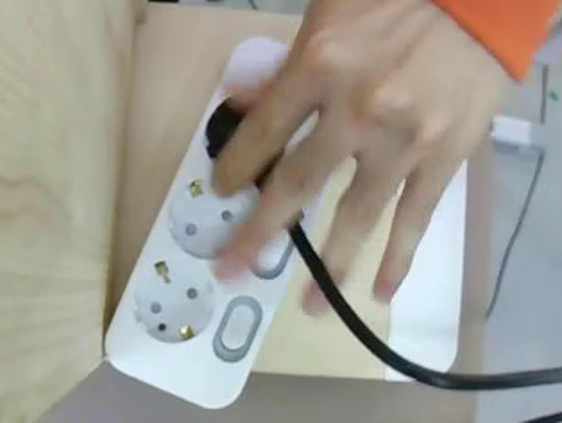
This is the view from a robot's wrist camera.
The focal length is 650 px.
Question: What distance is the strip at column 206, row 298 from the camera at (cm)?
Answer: Estimated at 28.6 cm.

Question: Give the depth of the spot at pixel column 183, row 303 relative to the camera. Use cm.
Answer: Around 28.5 cm.

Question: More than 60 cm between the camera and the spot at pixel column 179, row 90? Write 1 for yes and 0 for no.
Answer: 0

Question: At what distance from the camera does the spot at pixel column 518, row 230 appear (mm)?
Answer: Close to 1388 mm.

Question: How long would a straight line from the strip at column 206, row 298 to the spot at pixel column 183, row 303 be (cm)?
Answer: Roughly 1.1 cm.

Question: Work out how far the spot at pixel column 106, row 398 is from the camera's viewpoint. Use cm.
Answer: I'd estimate 37.1 cm.

